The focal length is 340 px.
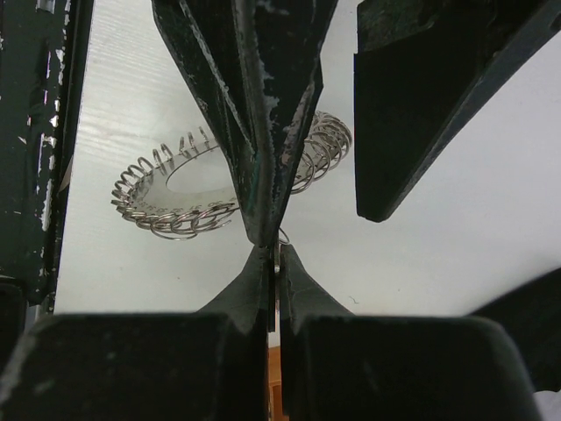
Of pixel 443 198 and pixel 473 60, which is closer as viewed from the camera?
pixel 473 60

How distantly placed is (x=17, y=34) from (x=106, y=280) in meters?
0.208

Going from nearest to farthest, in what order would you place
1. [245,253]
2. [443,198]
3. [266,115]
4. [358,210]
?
[266,115] < [358,210] < [245,253] < [443,198]

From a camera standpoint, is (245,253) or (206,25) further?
(245,253)

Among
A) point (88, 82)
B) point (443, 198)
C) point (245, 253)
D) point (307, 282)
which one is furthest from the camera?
point (443, 198)

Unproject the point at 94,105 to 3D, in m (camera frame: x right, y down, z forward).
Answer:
(-0.147, -0.084, 0.268)

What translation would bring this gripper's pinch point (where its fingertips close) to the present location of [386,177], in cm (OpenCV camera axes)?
(3.8, -2.8, -3.3)

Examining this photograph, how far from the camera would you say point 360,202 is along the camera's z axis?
0.432 feet

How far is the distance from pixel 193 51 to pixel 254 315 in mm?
77

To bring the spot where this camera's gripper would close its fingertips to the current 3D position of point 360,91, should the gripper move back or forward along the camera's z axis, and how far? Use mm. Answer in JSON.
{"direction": "back", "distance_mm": 28}

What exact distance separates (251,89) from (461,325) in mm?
51

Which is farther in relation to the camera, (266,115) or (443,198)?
(443,198)

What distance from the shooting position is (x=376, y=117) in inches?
4.55

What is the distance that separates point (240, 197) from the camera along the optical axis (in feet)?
0.369

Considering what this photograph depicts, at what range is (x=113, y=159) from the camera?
11.24 inches

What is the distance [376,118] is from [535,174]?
0.384 meters

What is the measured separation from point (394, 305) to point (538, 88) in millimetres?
284

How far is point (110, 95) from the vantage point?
26.8cm

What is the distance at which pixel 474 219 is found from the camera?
1.306 ft

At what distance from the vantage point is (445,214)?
0.385 meters

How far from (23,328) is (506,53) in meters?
0.402

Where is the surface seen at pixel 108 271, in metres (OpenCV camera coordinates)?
(-0.161, 0.056, 0.319)

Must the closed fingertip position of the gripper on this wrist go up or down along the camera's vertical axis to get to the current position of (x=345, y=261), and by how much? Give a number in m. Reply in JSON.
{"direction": "down", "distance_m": 0.038}

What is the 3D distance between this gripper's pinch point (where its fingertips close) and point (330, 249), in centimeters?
22.6

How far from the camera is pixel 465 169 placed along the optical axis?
0.370m

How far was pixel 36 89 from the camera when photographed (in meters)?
0.254

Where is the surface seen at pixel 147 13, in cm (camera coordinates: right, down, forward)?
(-10.0, -14.9, 25.5)
